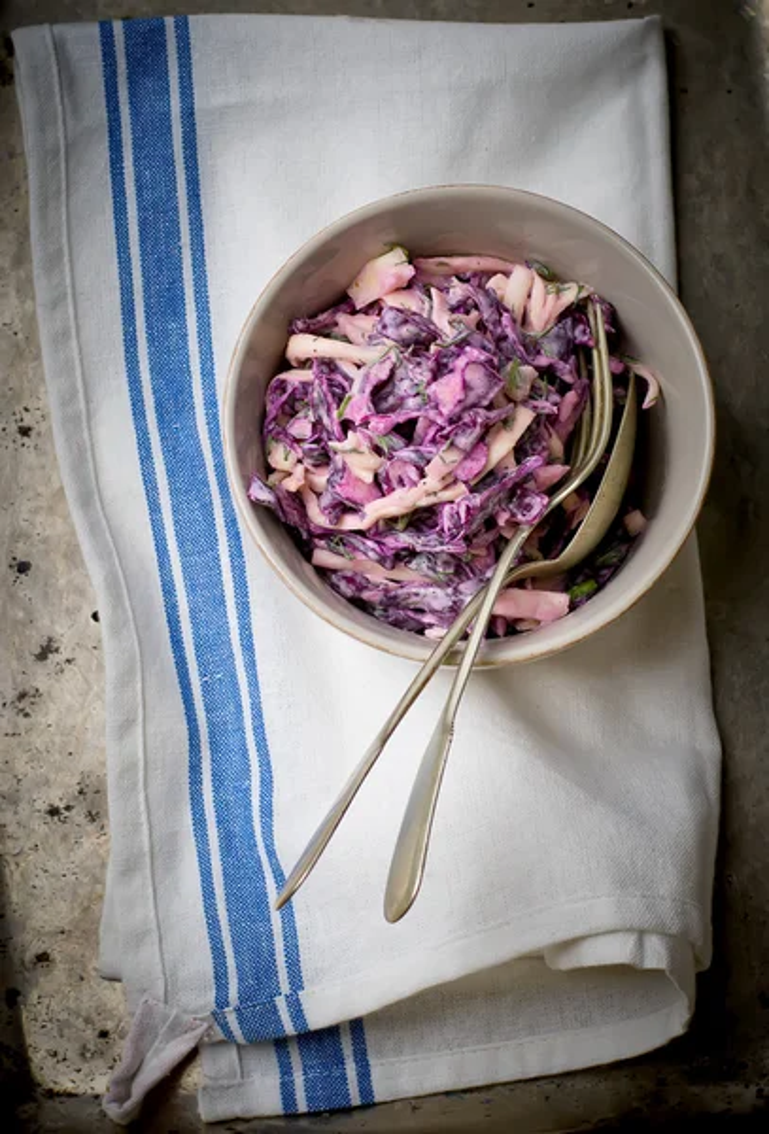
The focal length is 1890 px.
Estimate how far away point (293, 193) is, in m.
0.68
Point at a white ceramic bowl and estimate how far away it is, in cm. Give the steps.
Position in the image: (501, 239)
Edges: (248, 318), (713, 439)
Size in the image = √((713 - 248)² + (439 - 318)²) = 480 px
Real size ≈ 15.5 cm
Distance = focal length × real size / size in the image = 1890 × 15.5 / 480 = 61.0 cm
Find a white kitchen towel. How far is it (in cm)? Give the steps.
Position in the image: (273, 675)
Edges: (250, 17), (424, 1091)
Size in the image = √((424 - 250)² + (1091 - 17)²) = 1088 px
Real size ≈ 39.4 cm
Distance = focal length × real size / size in the image = 1890 × 39.4 / 1088 = 68.4 cm
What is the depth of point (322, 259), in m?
0.61
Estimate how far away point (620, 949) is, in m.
0.66
